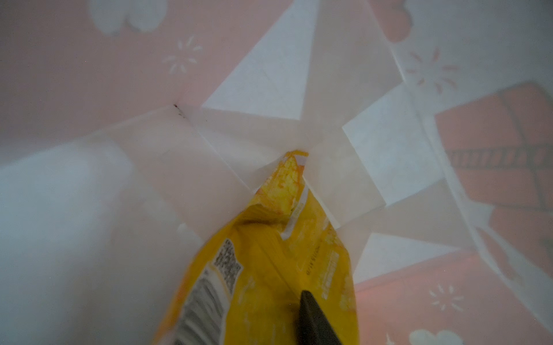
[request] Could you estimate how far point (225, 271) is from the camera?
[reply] 7.8 centimeters
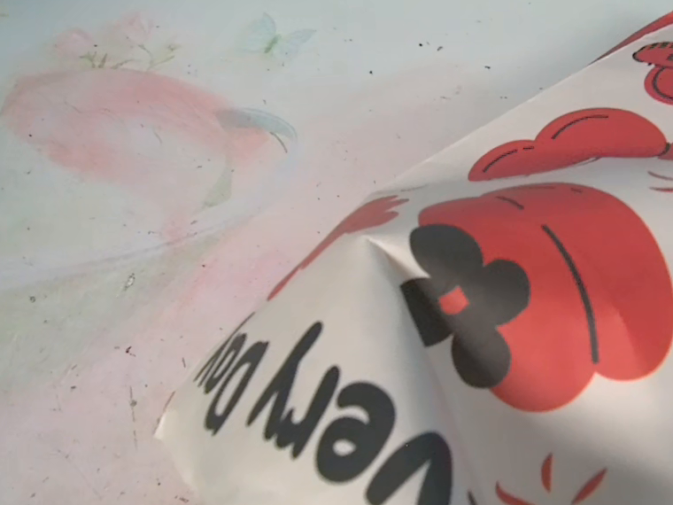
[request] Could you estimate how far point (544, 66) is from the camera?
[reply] 35.5 centimeters
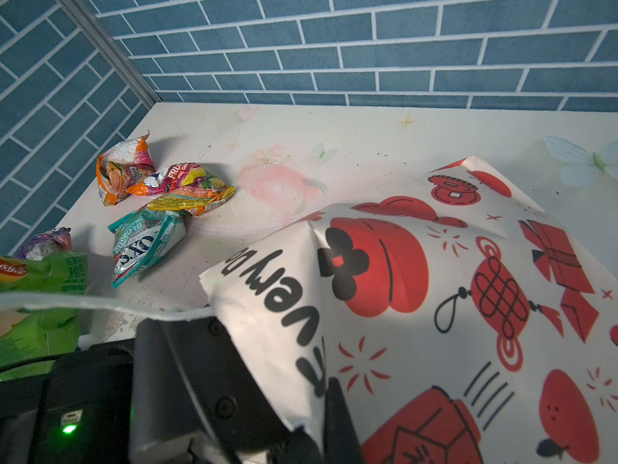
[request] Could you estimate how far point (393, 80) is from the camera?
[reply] 44.5 centimeters
